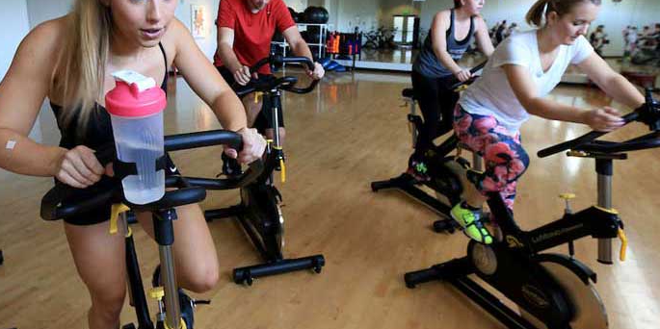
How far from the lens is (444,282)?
106 inches

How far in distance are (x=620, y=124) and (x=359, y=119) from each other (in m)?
5.25

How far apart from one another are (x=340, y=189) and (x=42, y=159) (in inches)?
126

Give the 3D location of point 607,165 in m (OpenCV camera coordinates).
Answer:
(1.04, 0.00, 1.95)

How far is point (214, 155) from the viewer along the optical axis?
190 inches

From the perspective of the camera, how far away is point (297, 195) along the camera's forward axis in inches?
151

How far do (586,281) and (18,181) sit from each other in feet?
13.5

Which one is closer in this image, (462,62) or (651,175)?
(651,175)

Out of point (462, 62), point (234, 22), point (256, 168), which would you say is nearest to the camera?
point (256, 168)

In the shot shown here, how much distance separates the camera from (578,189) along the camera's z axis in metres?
4.36

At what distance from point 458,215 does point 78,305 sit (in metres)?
1.96

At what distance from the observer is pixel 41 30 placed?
1.11 metres

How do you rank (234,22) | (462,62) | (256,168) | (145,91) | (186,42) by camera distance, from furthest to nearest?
1. (462,62)
2. (234,22)
3. (186,42)
4. (256,168)
5. (145,91)

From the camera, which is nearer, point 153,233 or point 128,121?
point 128,121

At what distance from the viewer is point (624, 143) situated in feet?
5.82

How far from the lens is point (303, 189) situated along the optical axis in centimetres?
399

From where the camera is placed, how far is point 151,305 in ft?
7.75

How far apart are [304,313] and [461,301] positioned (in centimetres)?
81

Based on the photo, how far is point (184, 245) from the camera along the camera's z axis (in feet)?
4.46

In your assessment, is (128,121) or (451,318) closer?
(128,121)

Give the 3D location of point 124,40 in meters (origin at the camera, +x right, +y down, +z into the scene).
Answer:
(-0.54, -0.33, 1.19)

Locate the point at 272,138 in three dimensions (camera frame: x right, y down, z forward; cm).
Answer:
(-36, -16, 287)

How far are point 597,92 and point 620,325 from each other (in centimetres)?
911
